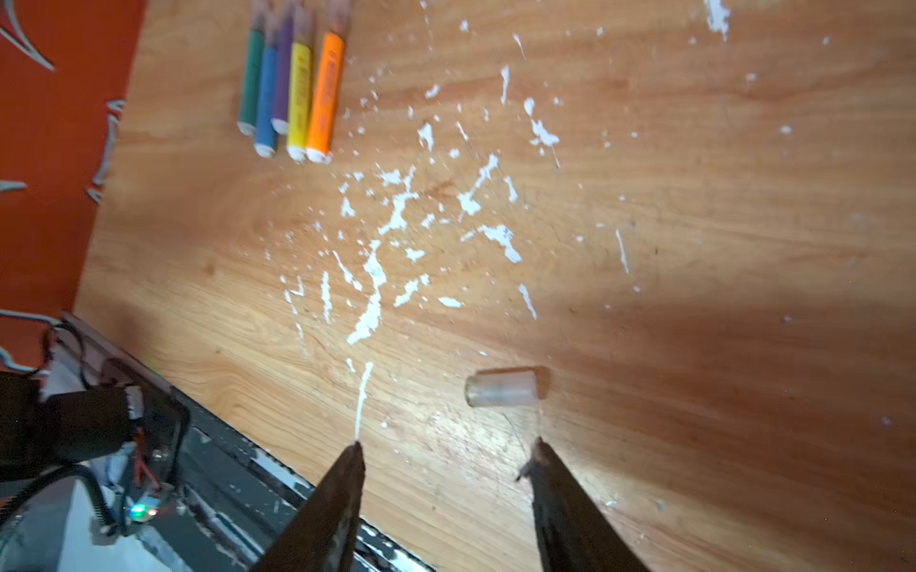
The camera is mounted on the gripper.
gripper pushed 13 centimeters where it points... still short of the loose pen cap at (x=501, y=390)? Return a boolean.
False
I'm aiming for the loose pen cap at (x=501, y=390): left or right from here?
Right
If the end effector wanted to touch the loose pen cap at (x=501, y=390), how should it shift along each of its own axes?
2.9 centimeters to the right, then 3.4 centimeters down, then 5.9 centimeters forward
